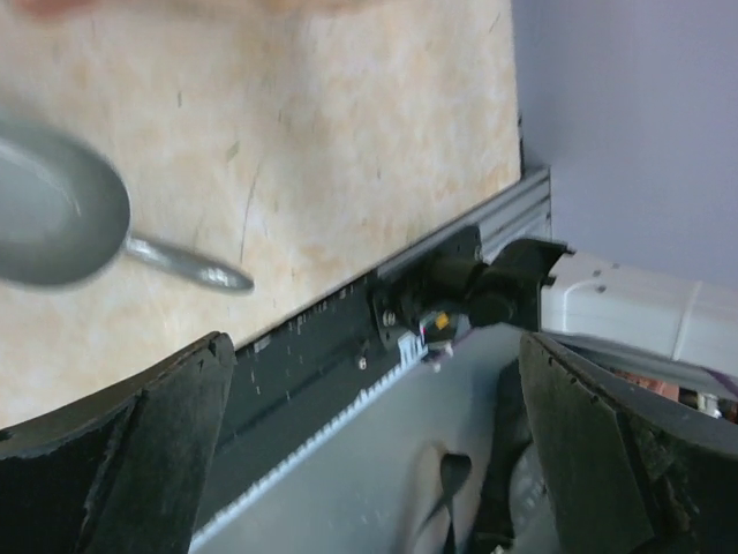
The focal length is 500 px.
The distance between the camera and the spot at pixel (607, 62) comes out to 638 mm.
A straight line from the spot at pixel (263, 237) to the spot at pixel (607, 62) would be 522 mm long.
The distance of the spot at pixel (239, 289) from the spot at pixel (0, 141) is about 154 mm.
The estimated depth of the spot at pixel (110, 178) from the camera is 273 mm.
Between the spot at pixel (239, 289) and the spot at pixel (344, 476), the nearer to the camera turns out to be the spot at pixel (239, 289).
